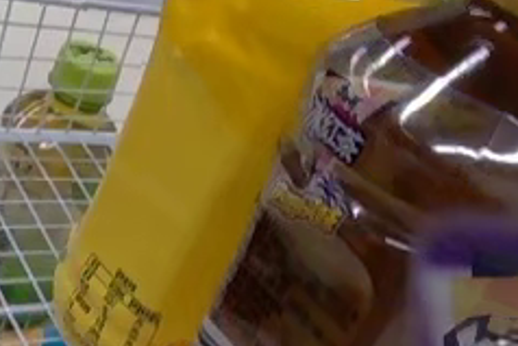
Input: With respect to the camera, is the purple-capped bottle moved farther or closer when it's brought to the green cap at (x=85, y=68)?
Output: farther
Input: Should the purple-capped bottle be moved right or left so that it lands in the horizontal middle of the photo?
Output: left
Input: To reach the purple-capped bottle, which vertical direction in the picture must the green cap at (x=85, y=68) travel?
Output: down
